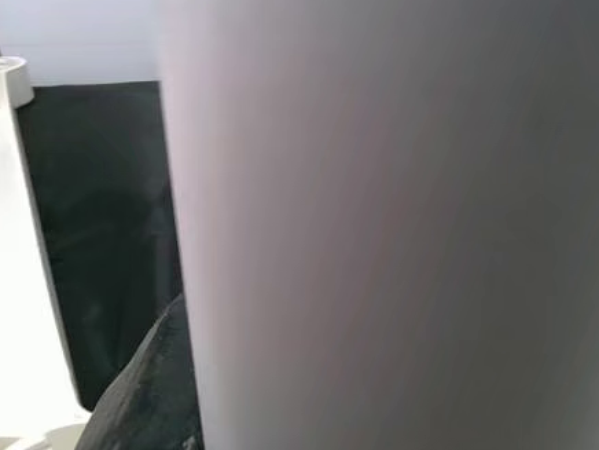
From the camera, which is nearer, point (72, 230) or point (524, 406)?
point (524, 406)

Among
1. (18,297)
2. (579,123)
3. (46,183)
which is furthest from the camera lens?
(46,183)

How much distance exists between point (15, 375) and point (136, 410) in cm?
16.2

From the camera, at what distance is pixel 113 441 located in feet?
0.191

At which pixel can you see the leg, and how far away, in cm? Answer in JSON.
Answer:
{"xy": [415, 175], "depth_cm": 4.3}

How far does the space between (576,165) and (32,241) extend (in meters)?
0.274

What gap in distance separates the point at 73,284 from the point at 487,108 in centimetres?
24.6

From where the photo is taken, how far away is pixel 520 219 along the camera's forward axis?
0.147ft

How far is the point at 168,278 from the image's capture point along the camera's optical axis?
255 millimetres

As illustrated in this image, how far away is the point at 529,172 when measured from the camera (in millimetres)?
43

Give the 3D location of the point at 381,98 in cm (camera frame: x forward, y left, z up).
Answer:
(4.1, -0.6, 0.9)

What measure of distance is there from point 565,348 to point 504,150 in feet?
0.069

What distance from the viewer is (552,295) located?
4.8 cm

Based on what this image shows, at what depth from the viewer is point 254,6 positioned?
0.042m

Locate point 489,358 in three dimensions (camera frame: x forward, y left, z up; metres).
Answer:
(0.051, -0.017, -0.012)

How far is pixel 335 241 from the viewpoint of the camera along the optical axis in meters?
0.047

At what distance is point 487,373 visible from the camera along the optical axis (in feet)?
0.169

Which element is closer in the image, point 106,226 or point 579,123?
point 579,123
